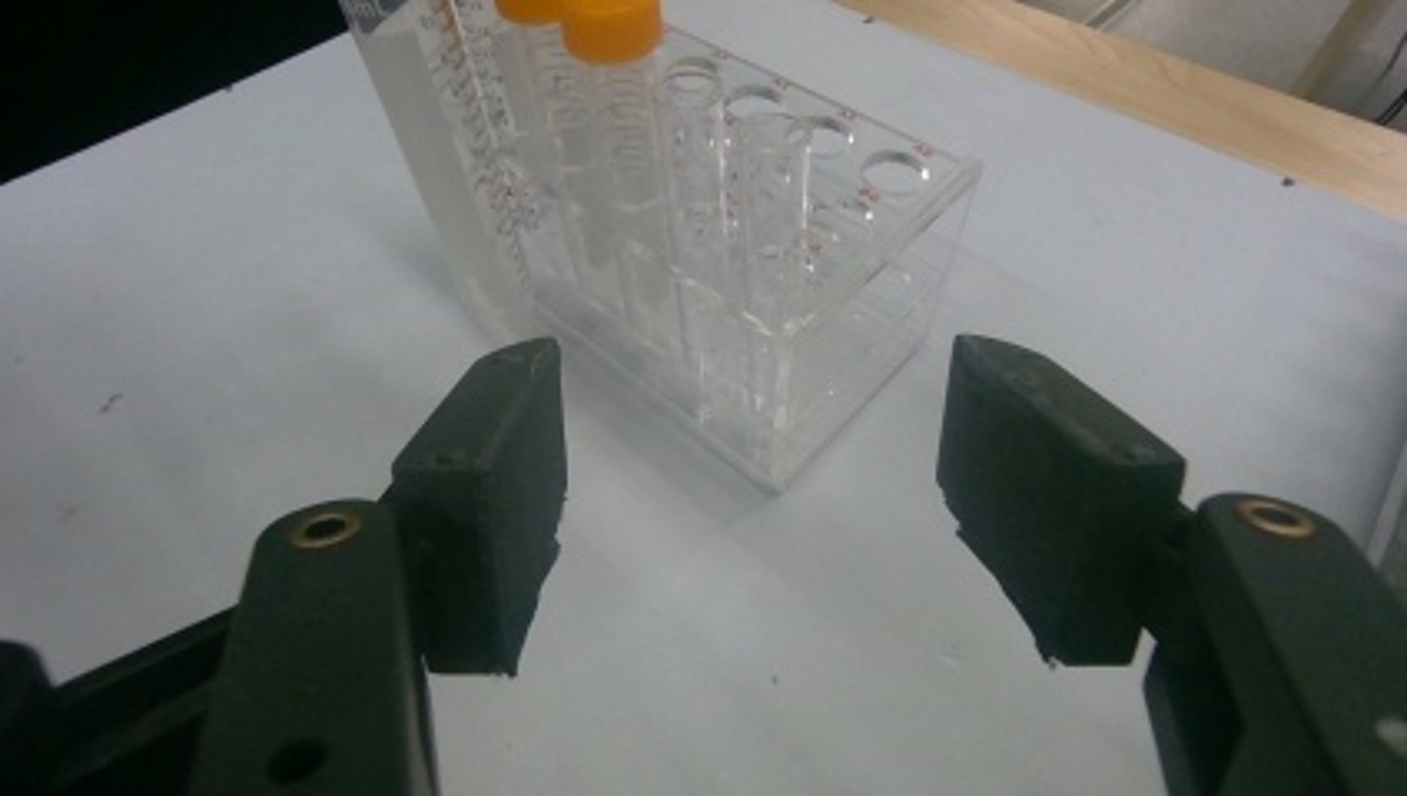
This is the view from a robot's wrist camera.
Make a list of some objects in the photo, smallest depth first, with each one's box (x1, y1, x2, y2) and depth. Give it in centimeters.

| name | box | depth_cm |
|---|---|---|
| clear glass test tube | [564, 0, 680, 358] | 14.4 |
| clear acrylic tube rack | [342, 0, 979, 491] | 17.3 |
| clear glass test tube | [733, 113, 810, 444] | 18.6 |
| clear glass test tube | [657, 60, 743, 421] | 21.3 |

